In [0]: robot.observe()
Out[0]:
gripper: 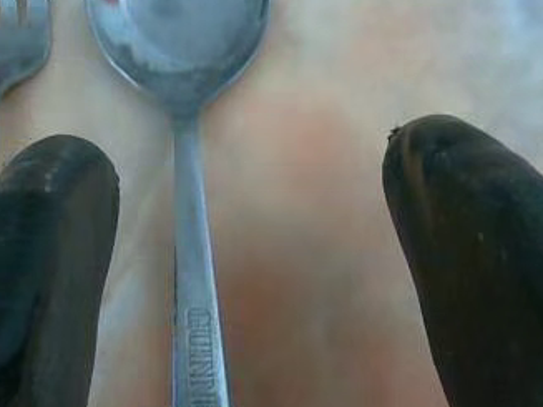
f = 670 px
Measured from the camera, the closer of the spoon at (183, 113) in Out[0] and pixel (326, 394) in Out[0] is pixel (326, 394) in Out[0].
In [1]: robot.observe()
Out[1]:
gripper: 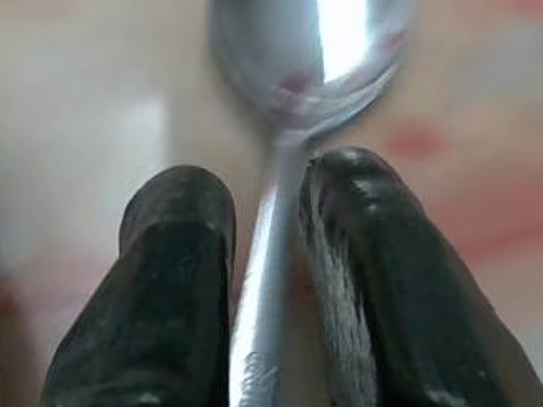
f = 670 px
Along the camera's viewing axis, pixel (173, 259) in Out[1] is 6.9 centimetres out.
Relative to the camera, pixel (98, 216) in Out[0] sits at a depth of 9.2 centimetres.
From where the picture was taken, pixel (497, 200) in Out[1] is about 12.7 centimetres away.
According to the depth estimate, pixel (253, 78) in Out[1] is 13.0 centimetres from the camera.
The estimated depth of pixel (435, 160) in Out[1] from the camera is 12.7 centimetres.
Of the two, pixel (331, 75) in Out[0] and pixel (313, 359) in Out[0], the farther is pixel (331, 75) in Out[0].
